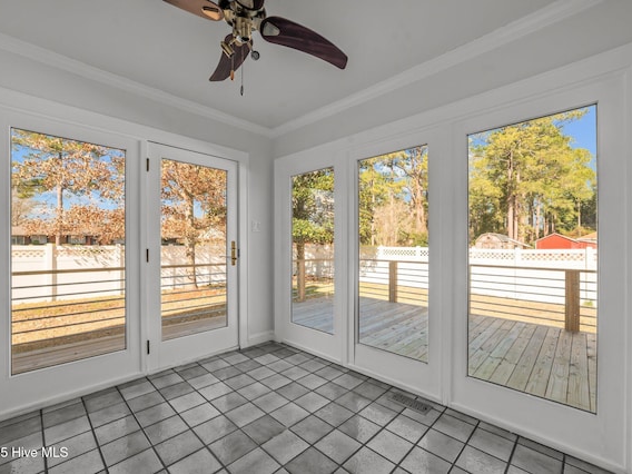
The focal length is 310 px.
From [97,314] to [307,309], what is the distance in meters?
1.93

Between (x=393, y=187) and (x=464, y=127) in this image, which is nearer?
(x=464, y=127)

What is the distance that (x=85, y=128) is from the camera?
2.53 m

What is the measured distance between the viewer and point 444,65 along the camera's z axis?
7.55 feet

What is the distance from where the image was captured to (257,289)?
3696mm

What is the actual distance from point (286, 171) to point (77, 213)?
78.3 inches

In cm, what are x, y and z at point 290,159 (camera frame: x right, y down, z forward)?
(-28, -88, 355)

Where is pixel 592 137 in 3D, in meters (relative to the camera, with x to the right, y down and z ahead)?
(1.57, -0.57, 1.73)

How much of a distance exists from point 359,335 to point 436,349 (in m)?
0.77

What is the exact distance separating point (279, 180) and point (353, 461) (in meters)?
2.80

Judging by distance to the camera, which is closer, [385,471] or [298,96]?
[385,471]

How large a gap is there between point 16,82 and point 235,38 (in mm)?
1840

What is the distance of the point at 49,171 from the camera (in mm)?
2416

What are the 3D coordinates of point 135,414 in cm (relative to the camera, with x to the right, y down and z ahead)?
(-127, 125, 222)

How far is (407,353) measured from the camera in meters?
2.57

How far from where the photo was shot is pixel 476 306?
2.20 meters

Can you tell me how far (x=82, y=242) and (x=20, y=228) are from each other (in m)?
0.38

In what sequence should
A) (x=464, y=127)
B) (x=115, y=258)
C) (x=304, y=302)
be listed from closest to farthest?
1. (x=464, y=127)
2. (x=115, y=258)
3. (x=304, y=302)

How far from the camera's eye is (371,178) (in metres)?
2.86

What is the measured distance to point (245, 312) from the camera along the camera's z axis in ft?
11.7

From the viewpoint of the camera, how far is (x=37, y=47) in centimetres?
224

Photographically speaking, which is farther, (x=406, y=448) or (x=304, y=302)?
(x=304, y=302)

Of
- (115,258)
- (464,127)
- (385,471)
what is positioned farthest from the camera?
(115,258)
